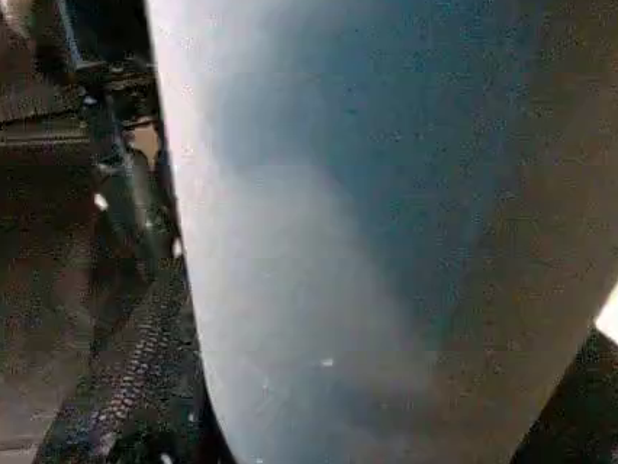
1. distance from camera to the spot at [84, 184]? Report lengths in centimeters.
approximately 25.3 cm
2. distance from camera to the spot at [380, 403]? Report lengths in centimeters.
approximately 6.1 cm
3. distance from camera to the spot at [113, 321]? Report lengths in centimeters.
approximately 20.2 cm
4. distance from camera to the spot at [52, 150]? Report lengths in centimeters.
approximately 26.9 cm
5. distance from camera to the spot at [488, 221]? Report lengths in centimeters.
approximately 4.7 cm
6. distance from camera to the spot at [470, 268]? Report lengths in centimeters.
approximately 5.0 cm
